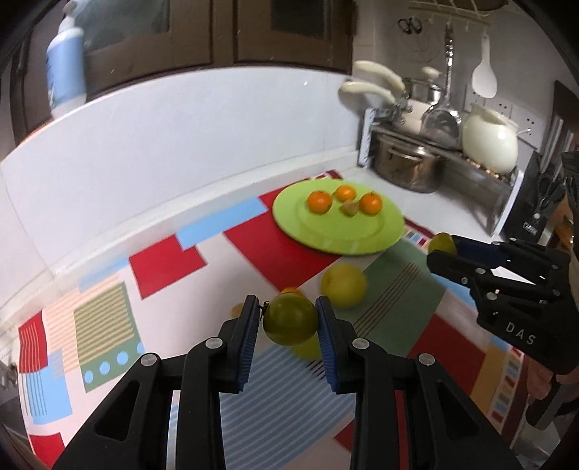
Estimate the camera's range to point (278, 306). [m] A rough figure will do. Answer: 0.10 meters.
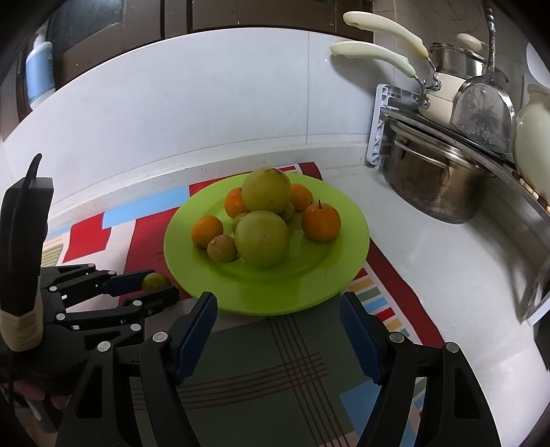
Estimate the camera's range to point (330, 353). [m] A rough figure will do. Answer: 0.14 meters.
